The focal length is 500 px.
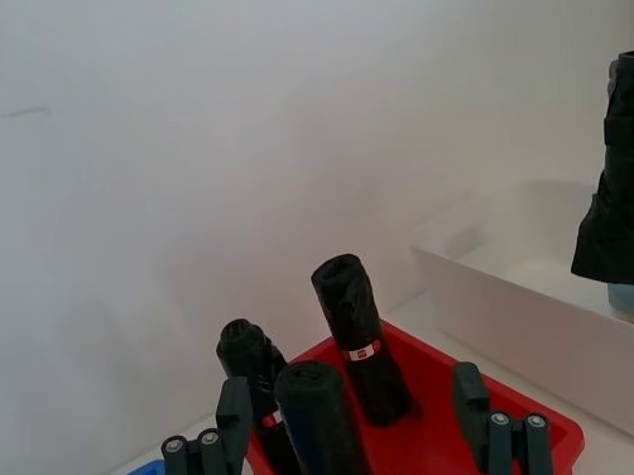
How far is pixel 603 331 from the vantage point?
0.337m

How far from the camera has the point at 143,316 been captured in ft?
1.626

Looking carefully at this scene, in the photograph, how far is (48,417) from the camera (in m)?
0.472

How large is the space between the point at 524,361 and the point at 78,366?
1.349ft

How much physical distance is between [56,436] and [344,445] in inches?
12.99

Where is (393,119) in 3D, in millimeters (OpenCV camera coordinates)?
(91, -140, 585)

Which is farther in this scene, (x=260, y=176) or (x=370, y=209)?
(x=370, y=209)

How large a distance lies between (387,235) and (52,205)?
365mm

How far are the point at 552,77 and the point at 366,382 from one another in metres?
0.533

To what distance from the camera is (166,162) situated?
477 mm

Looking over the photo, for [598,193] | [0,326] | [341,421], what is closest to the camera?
[341,421]

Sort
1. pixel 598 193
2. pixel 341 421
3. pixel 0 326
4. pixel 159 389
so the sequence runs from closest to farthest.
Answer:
1. pixel 341 421
2. pixel 598 193
3. pixel 0 326
4. pixel 159 389

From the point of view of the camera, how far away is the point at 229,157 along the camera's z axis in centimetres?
50.4

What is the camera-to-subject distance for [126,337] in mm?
492

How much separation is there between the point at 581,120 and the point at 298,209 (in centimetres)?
49.0

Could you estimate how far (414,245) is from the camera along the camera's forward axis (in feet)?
1.683

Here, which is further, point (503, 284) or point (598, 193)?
point (503, 284)

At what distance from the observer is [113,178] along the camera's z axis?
1.503 feet

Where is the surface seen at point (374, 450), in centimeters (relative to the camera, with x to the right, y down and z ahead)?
(5.0, 18.6, 43.8)

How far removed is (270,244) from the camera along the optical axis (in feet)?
1.788

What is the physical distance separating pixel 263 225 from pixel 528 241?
0.329 metres

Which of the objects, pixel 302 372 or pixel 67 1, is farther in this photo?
pixel 67 1

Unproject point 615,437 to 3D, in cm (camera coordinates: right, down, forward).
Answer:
(22.9, 15.4, 37.7)
